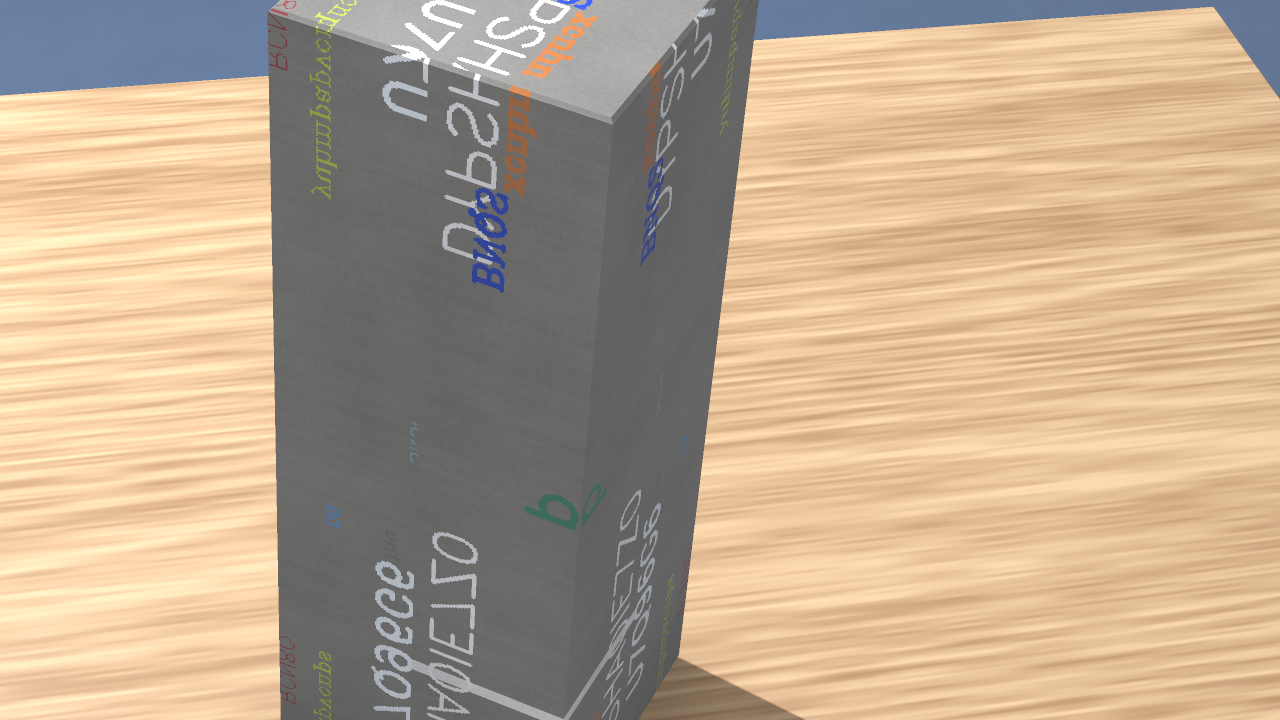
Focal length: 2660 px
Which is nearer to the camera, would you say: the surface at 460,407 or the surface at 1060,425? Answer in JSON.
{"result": "surface at 460,407"}

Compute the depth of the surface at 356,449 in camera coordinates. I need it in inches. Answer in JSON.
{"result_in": 21.8}

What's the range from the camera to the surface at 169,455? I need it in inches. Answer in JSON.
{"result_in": 27.6}

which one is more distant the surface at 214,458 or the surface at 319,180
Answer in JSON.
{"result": "surface at 214,458"}

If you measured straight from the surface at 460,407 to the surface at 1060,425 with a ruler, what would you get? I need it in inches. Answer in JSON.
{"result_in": 10.0}

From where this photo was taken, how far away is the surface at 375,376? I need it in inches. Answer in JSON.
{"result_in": 21.2}

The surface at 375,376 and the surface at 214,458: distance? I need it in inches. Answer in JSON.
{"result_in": 6.8}

